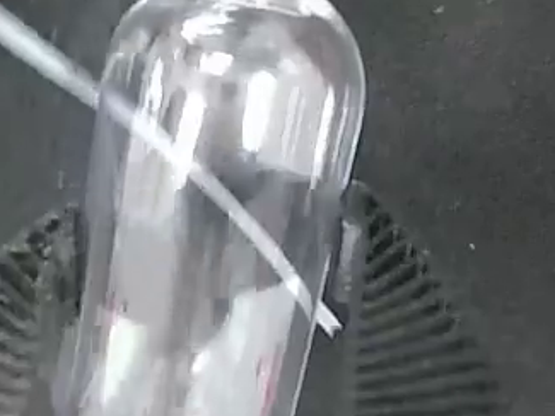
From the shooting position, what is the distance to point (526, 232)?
0.518 feet

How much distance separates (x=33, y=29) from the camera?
133 millimetres

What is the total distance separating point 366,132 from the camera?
0.487 feet

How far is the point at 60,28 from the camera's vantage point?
0.133 metres

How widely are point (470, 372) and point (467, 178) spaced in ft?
0.211

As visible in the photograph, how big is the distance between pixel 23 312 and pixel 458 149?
0.288ft

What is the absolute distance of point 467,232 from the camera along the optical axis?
157mm

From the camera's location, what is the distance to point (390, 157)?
0.494 ft

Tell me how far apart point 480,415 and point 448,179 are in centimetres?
6.9

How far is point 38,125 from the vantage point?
0.457 ft

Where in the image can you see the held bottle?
(219,33)

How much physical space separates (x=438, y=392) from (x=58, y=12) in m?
0.088

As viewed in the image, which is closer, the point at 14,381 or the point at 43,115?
the point at 14,381

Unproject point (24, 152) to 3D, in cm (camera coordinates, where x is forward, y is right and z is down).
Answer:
(14.1, -4.7, -1.0)

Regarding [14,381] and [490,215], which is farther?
[490,215]

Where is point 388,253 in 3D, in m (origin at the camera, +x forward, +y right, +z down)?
(0.115, 0.016, 0.006)

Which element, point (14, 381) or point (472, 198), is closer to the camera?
point (14, 381)

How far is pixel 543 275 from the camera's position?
0.529ft
